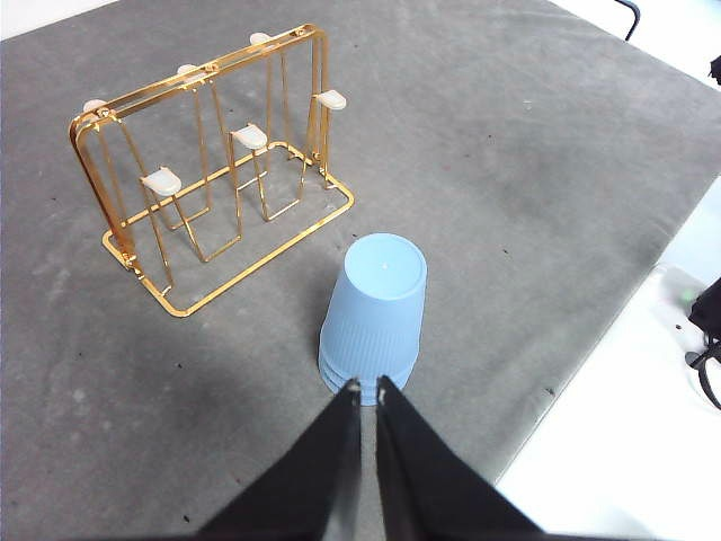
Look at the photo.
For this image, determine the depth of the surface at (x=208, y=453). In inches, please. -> 16.0 in
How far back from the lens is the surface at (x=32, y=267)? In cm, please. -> 48.1 cm
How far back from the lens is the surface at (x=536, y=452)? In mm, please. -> 437 mm
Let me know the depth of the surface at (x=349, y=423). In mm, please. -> 98 mm
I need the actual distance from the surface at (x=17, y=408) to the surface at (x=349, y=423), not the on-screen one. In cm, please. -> 42.3 cm
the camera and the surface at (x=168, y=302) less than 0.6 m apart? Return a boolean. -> true
